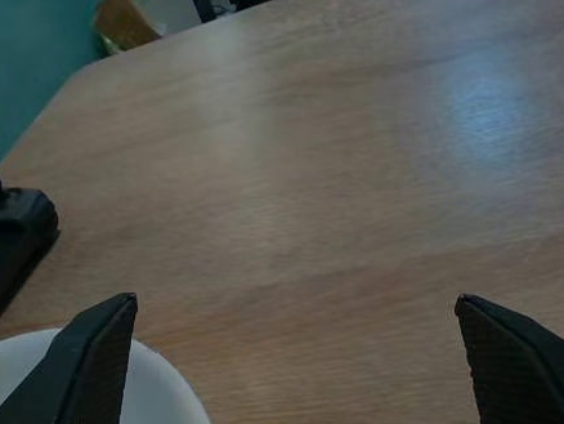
Depth-wise, of the point at (515, 262) and the point at (486, 333), the nearer is the point at (486, 333).
Looking through the camera, the point at (486, 327) is about 3.9 inches away.
From the lens, the point at (357, 329) is about 7.3 inches away.
As far as I can tell, the point at (542, 240) is 7.5 inches from the camera.
Between the point at (232, 218) and the point at (486, 333), the distance is 6.9 inches.
The actual distance between the point at (486, 327) and the point at (542, 240) is close to 4.2 inches.
Seen from the camera, the point at (541, 257) lies at a depth of 7.3 inches.
